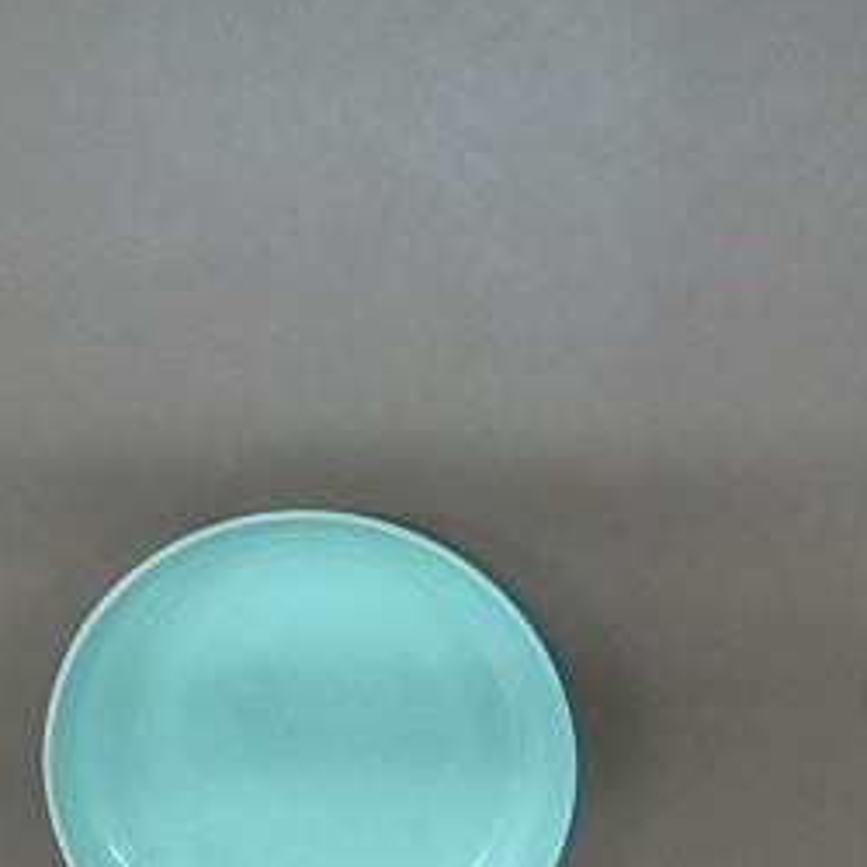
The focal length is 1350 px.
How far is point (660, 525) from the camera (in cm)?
50.7
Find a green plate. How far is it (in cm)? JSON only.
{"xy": [306, 750], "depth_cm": 51.7}
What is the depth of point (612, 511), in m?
0.51
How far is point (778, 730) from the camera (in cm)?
51.7
